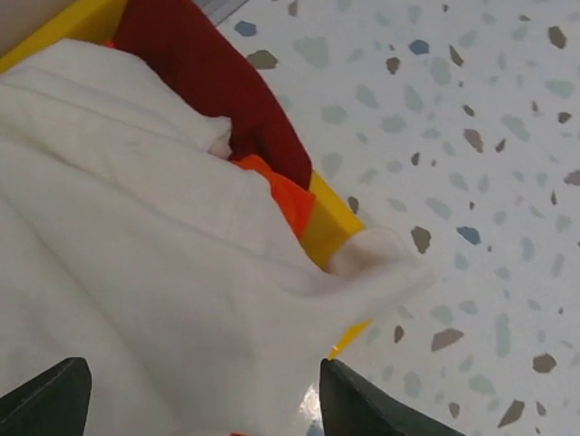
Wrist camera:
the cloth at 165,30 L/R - Left.
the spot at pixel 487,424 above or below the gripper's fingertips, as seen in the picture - Below.
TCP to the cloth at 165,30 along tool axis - 21.2 centimetres.
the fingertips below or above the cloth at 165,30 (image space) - Below.
